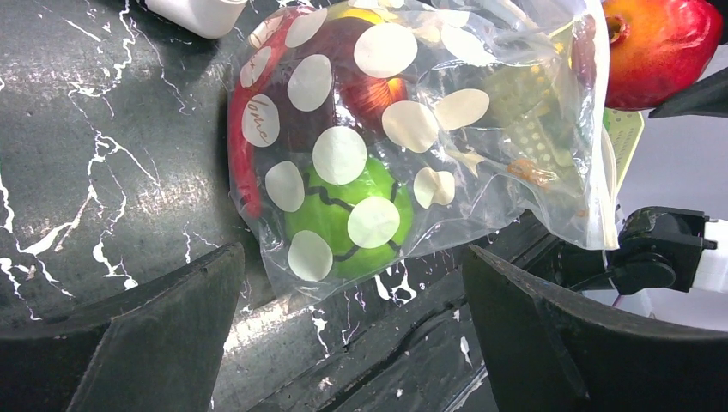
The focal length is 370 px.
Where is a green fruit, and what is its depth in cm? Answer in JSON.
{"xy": [330, 202], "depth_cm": 19.4}
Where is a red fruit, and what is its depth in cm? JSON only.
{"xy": [665, 32], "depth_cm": 20.1}
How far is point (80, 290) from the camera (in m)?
0.181
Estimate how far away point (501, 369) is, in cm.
11.1
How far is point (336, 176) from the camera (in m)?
0.189
